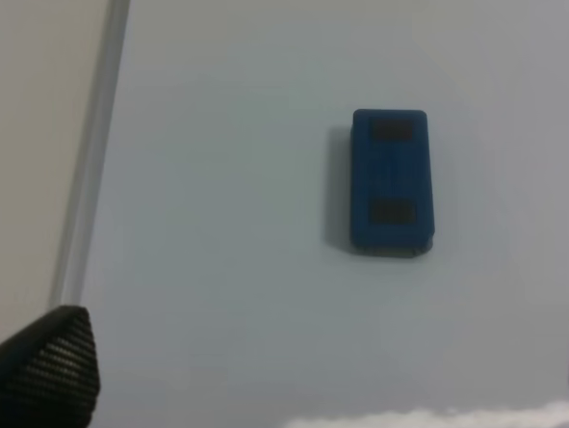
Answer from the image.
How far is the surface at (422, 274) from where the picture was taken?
40.0 centimetres.
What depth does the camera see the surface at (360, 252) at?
41.2 centimetres.
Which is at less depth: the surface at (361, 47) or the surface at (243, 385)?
The surface at (243, 385).
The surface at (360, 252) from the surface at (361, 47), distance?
20.1 centimetres.
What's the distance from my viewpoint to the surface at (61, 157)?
46.6 centimetres.
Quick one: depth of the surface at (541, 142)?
44.4 centimetres.
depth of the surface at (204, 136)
47.8 centimetres.
